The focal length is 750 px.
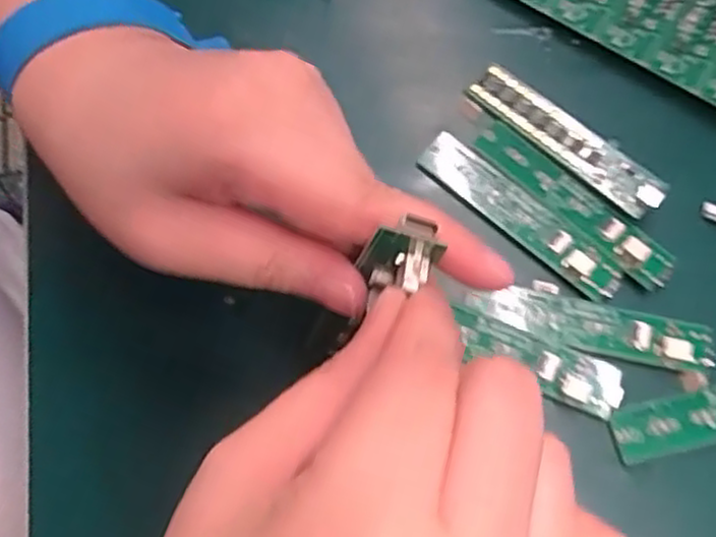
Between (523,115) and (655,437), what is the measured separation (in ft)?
0.41

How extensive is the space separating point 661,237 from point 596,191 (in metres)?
0.03

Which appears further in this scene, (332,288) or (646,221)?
(646,221)

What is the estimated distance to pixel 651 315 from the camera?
0.843 ft

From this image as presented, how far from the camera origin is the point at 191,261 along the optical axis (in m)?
0.20

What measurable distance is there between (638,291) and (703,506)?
7.3 centimetres

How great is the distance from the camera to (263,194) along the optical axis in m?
0.18

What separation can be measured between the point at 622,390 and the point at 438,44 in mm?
155

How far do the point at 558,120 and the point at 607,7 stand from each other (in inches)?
2.26

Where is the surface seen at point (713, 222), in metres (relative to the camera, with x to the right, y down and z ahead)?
(0.130, -0.017, 0.269)

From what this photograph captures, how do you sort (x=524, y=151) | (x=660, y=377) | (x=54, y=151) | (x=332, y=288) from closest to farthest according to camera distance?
(x=332, y=288) < (x=54, y=151) < (x=660, y=377) < (x=524, y=151)

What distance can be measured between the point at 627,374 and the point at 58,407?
0.634 ft

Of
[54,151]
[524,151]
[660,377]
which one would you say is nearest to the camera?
[54,151]

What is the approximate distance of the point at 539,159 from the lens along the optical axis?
0.28m

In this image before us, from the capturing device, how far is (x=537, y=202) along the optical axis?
0.27m

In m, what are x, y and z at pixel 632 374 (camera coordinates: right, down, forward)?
(0.093, 0.036, 0.250)

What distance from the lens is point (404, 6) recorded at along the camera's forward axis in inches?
12.36

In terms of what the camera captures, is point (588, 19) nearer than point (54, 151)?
No

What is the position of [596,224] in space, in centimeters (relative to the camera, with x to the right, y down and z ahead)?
(8.6, -1.6, 26.8)

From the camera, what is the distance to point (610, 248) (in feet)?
0.86

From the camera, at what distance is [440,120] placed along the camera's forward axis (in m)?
0.29

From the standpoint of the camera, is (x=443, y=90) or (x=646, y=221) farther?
(x=443, y=90)

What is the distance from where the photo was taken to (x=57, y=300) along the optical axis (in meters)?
0.27
